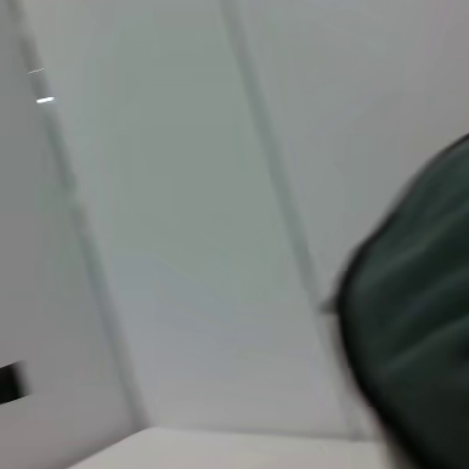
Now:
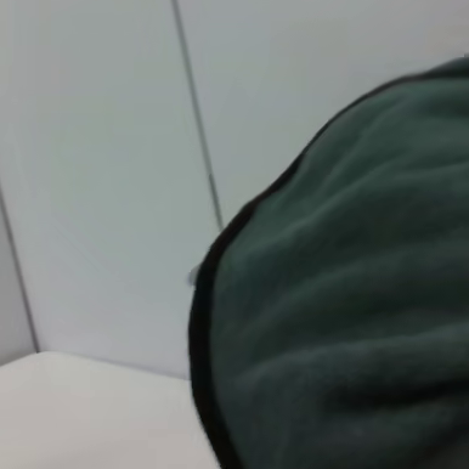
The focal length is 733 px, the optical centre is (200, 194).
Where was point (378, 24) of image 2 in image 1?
[441, 91]
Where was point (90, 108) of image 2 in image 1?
[185, 192]
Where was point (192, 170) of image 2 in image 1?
[286, 235]
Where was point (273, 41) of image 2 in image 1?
[349, 115]
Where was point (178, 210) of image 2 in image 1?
[276, 273]
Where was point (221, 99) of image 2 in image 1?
[307, 169]
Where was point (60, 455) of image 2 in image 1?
out of view
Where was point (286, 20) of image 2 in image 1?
[358, 96]
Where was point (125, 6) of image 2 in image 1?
[211, 101]
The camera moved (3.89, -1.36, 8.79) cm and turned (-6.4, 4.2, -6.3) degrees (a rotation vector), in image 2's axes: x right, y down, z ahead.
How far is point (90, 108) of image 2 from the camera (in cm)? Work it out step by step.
Same point in image 1: (185, 192)
Lens distortion: small
With the camera's turn undone = (185, 192) rotated by (6.4, -4.2, 6.3) degrees = (136, 105)
Disparity in x = 136 - 90 = 46 px
Pixels from centre = 136 - 200 = -64 px
Depth = (focal length * move right - pixels from centre * move ahead) / disparity = (733 * 3.89 - (-64) * 8.79) / 46 = (2851.37 - (-562.56)) / 46 = 3413.93 / 46 = 74.2 cm
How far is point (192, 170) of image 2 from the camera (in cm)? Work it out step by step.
Same point in image 1: (286, 235)
Lens distortion: small
With the camera's turn undone = (286, 235) rotated by (6.4, -4.2, 6.3) degrees = (231, 159)
Disparity in x = 231 - 192 = 39 px
Pixels from centre = 231 - 200 = 31 px
Depth = (focal length * move right - pixels from centre * move ahead) / disparity = (733 * 3.89 - 31 * 8.79) / 39 = (2851.37 - 272.49) / 39 = 2578.88 / 39 = 66.1 cm
